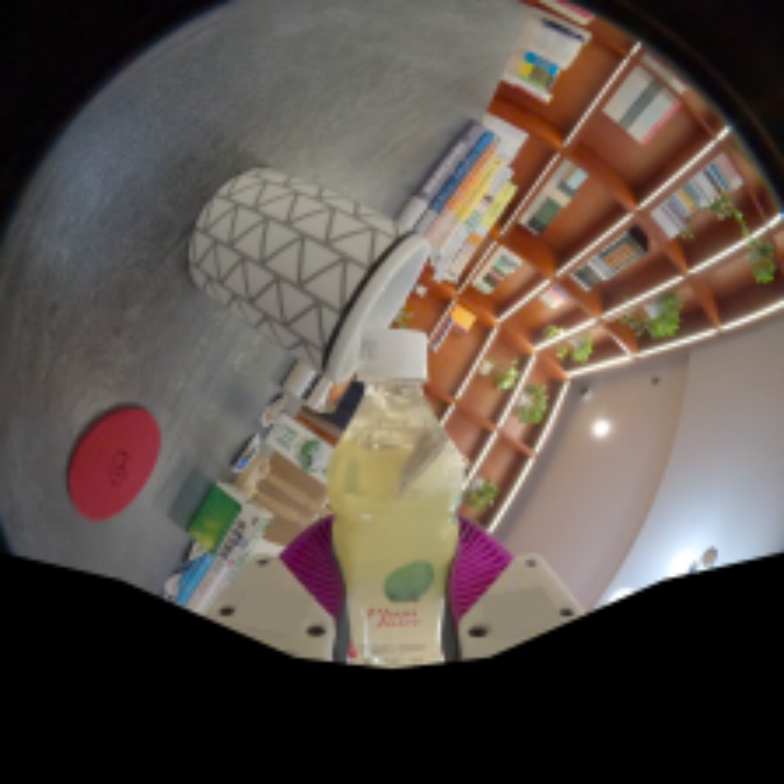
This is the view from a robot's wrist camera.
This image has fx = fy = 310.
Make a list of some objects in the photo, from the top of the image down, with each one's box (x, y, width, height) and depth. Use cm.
- book: [399, 119, 87, 112]; 31.5 cm
- book: [416, 130, 81, 104]; 31.5 cm
- white patterned basket: [189, 168, 241, 214]; 9.7 cm
- book: [539, 284, 31, 24]; 196.8 cm
- green potted plant: [546, 326, 46, 38]; 215.9 cm
- green potted plant: [480, 360, 42, 32]; 251.4 cm
- green potted plant: [518, 385, 32, 39]; 247.5 cm
- green potted plant: [466, 476, 34, 35]; 236.8 cm
- green box: [189, 486, 53, 67]; 29.3 cm

